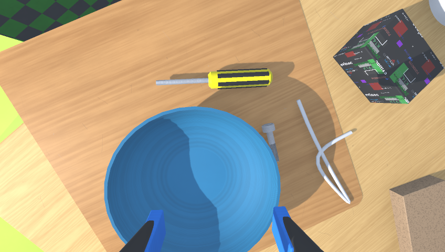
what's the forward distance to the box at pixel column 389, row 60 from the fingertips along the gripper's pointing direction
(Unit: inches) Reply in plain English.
The fingertips would come level with the box at pixel column 389, row 60 after a forward move of 4.8 in.
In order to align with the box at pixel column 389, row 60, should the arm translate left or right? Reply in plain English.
To reach the box at pixel column 389, row 60, the hand has to go right.
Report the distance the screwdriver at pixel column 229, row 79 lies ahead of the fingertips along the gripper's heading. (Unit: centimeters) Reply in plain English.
The remaining forward travel before the fingers are even with the screwdriver at pixel column 229, row 79 is 13.6 cm.
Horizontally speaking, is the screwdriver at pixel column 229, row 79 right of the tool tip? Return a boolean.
True
